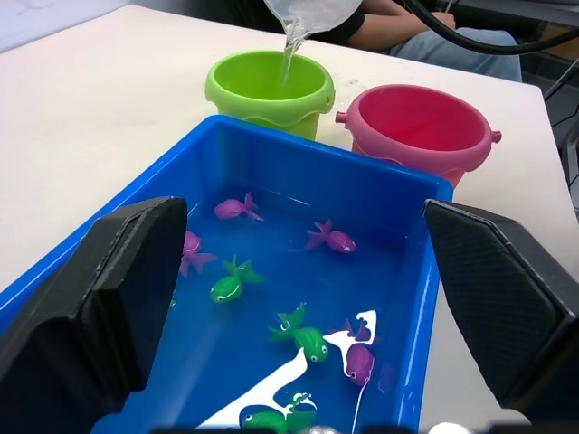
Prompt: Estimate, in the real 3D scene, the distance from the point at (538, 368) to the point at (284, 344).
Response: 18.4cm

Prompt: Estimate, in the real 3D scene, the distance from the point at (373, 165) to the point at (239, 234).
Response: 12.0cm

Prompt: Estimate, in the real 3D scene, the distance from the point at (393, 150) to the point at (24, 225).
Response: 30.4cm

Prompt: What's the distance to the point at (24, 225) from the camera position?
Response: 29.2cm

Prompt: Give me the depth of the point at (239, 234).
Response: 29.5cm

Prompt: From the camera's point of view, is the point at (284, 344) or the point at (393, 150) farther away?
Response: the point at (393, 150)

